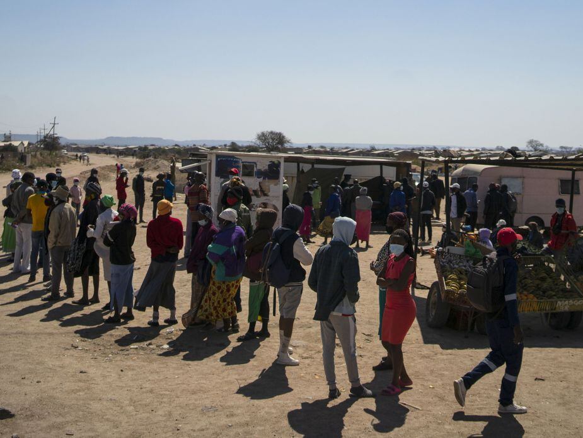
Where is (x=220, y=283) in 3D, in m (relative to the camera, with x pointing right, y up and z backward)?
(-0.93, -0.85, -8.25)

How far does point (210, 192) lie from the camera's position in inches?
565

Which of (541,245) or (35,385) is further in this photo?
(541,245)

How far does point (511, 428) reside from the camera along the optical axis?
556cm

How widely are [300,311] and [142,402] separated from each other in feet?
13.7

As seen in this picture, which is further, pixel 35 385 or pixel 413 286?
pixel 413 286

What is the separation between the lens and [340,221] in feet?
19.4

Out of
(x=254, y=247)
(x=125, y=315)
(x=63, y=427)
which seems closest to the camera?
(x=63, y=427)

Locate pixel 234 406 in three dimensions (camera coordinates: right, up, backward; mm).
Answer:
(-547, -1792, -5972)

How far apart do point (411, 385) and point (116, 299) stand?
4.43m

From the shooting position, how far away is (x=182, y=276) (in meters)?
12.2

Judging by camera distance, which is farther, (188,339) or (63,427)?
(188,339)

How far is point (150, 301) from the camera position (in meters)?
8.56

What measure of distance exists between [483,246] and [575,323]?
1789 millimetres

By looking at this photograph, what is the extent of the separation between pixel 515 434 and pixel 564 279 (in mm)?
4885

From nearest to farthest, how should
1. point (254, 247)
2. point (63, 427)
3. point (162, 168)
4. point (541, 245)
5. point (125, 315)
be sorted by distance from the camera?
1. point (63, 427)
2. point (254, 247)
3. point (125, 315)
4. point (541, 245)
5. point (162, 168)

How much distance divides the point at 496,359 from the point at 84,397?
4.01 m

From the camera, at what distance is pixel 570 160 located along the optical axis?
9693 mm

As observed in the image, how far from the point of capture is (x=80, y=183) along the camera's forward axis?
37.2 m

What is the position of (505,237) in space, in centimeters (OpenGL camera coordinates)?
(199, -17, -574)

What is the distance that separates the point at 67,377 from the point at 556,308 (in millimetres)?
6352

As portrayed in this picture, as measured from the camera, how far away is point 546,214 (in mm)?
20428

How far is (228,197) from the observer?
8835 mm
